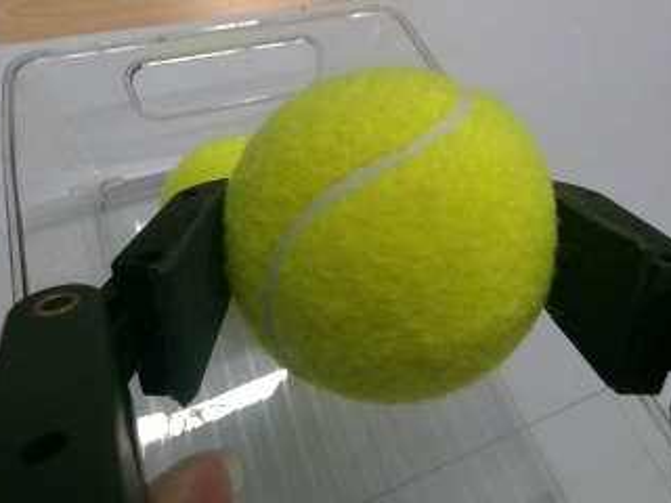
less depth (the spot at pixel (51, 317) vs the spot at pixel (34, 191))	spot at pixel (51, 317)
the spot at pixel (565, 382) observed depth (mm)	203
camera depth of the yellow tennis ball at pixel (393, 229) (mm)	76
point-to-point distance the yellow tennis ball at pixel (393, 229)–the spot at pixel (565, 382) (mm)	171
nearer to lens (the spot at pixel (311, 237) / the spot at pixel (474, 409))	spot at pixel (311, 237)
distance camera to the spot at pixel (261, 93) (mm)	275
